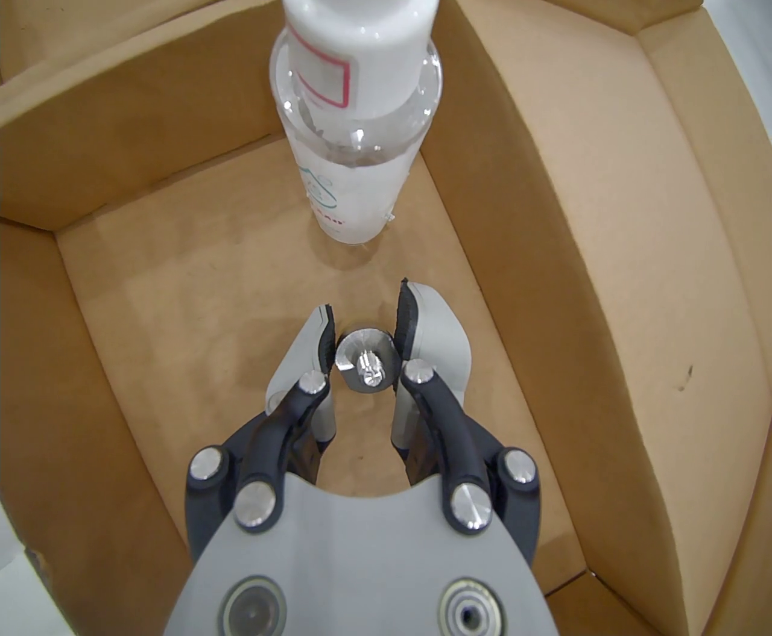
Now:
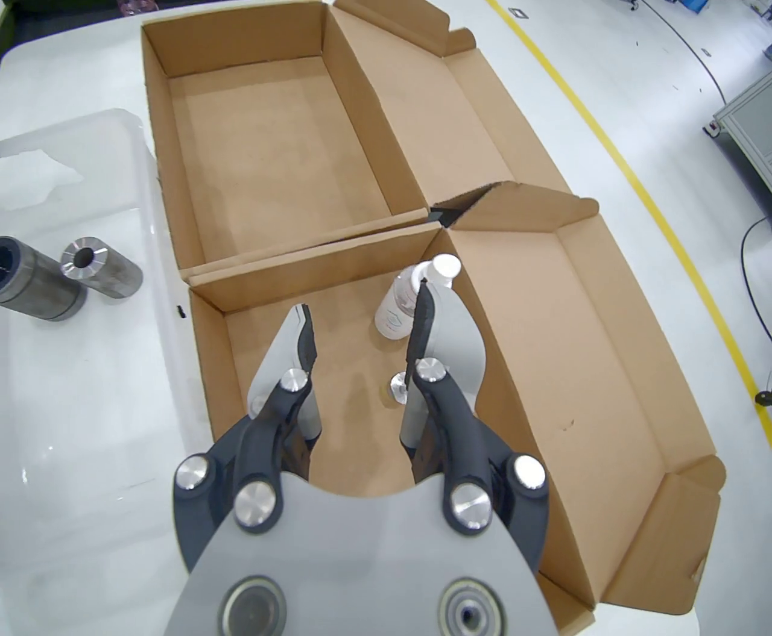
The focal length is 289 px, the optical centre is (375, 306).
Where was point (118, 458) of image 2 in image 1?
out of view
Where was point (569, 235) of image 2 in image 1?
[660, 44]
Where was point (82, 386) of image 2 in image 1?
out of view
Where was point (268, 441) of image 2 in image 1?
on the gripper
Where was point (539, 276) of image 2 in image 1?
[627, 99]
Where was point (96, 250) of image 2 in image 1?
out of view
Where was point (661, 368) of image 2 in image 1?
out of view
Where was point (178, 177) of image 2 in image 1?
out of view
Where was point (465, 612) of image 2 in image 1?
on the gripper
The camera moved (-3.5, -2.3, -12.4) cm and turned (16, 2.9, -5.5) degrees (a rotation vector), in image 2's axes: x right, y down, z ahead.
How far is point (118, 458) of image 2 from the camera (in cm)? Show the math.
Match in image 1: out of view, so can't triangulate
Estimated depth ≈ 22.7 cm
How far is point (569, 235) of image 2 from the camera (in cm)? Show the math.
Match in image 1: (660, 44)
Lens distortion: too large to triangulate
Estimated depth ≈ 35.3 cm
